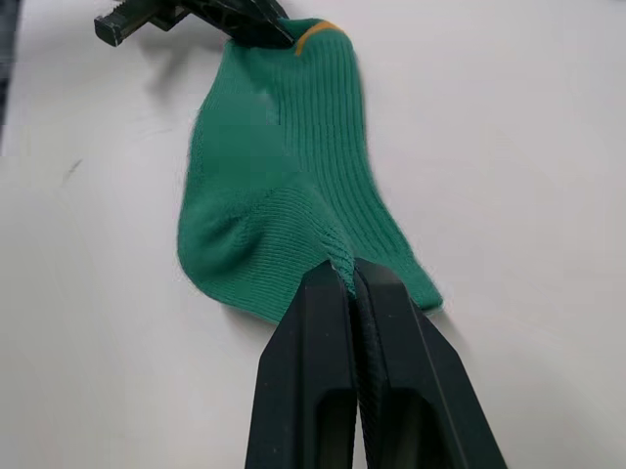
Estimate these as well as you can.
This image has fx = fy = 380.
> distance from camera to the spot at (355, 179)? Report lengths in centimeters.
Around 16.0 centimeters.
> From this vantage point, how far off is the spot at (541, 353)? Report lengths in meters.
Its depth is about 0.113 meters.
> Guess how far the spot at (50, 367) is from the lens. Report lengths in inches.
Around 5.2 inches.
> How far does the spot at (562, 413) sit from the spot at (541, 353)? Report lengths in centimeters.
About 1.7 centimeters.
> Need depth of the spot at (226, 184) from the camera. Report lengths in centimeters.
That's 14.8 centimeters.
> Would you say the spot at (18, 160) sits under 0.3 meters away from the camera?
Yes.
